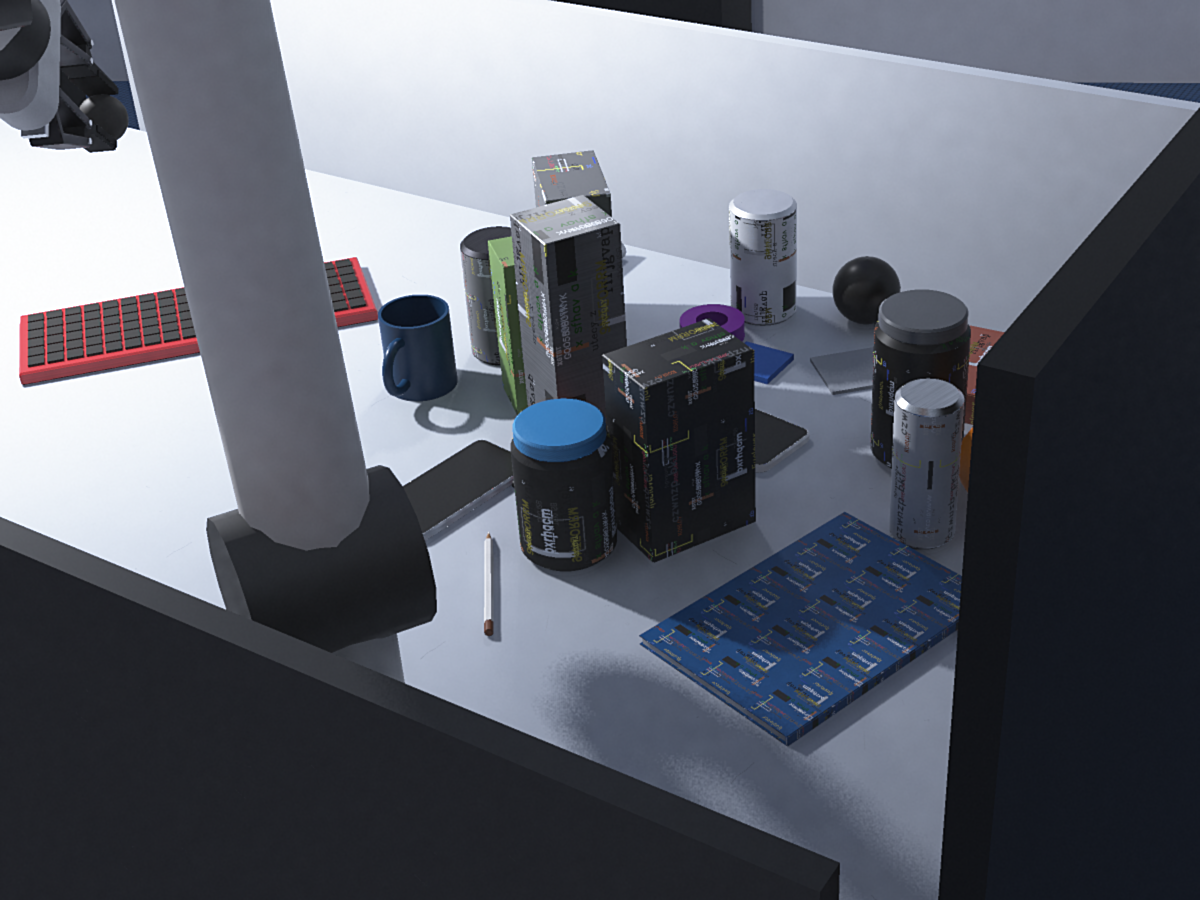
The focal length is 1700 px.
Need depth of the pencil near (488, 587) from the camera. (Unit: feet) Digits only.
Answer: 4.5
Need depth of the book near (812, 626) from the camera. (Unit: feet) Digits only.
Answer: 4.2
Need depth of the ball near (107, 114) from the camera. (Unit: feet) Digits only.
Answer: 4.5
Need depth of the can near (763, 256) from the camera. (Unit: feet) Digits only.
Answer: 5.4
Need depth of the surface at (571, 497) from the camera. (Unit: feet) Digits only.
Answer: 4.4
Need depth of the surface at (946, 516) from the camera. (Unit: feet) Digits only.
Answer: 4.5
